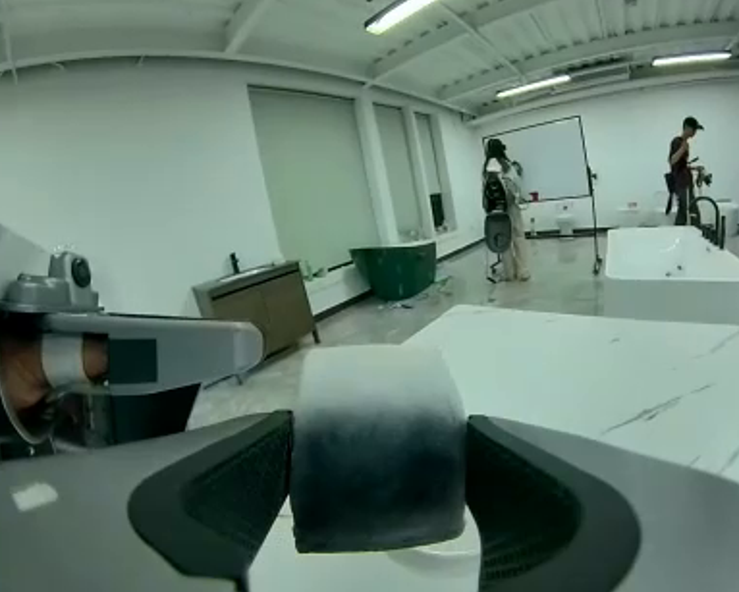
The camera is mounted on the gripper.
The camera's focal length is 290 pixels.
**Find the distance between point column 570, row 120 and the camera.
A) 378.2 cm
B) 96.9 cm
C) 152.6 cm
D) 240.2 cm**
D

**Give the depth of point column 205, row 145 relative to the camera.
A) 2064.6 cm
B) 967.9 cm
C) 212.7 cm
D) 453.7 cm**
C

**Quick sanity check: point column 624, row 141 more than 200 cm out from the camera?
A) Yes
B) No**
A

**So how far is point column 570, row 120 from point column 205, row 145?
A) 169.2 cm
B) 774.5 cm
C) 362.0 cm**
C

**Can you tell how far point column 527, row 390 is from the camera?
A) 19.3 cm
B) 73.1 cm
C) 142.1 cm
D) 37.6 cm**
D

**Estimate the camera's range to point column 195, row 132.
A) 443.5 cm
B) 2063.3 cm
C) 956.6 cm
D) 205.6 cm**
D

